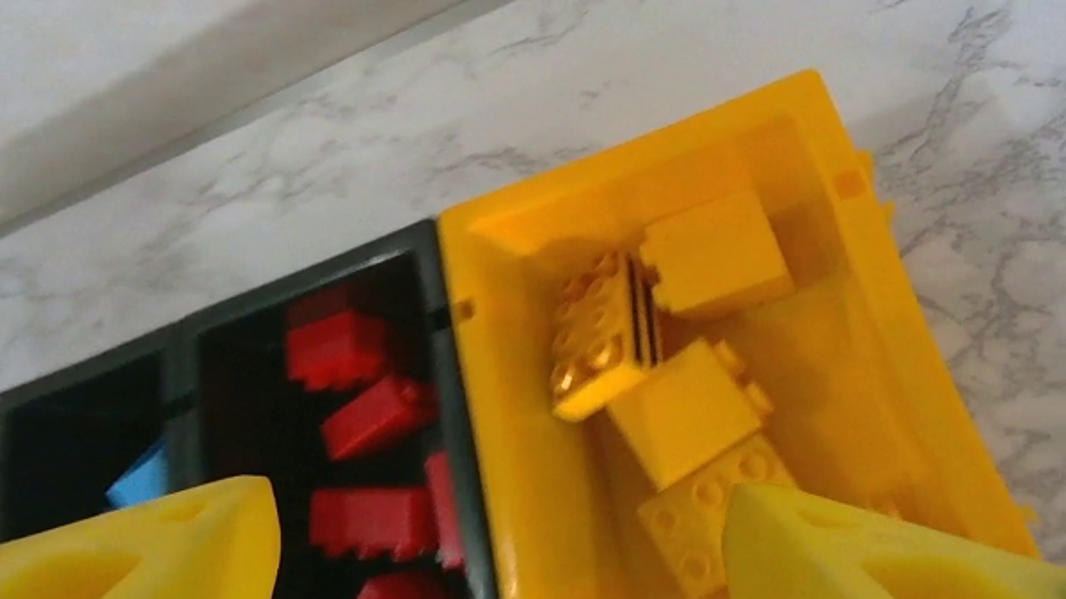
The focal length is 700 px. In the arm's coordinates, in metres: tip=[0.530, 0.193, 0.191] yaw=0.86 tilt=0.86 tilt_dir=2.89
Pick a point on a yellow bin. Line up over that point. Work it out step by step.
Yellow bin: pixel (873, 262)
Going straight down, the gripper lands at: (735, 495)
Offset right in the image ≈ 0.051 m
Offset up in the image ≈ 0.054 m
Image right, in the arm's axes = (cos(yaw), sin(yaw)) = (cos(0.86), sin(0.86)) = (0.652, 0.758)
Image up, in the arm's axes = (-sin(yaw), cos(yaw)) = (-0.758, 0.652)
Move = offset right × image right + offset up × image up = 0.051 × (0.652, 0.758) + 0.054 × (-0.758, 0.652) = (-0.008, 0.074) m
Target = tip + move = (0.530, 0.193) + (-0.008, 0.074) = (0.522, 0.267) m
Distance to move = √((-0.008)² + 0.074²) = 0.074 m
Already lined up (within 0.02 m)? 0.074 ≥ 0.02, so no
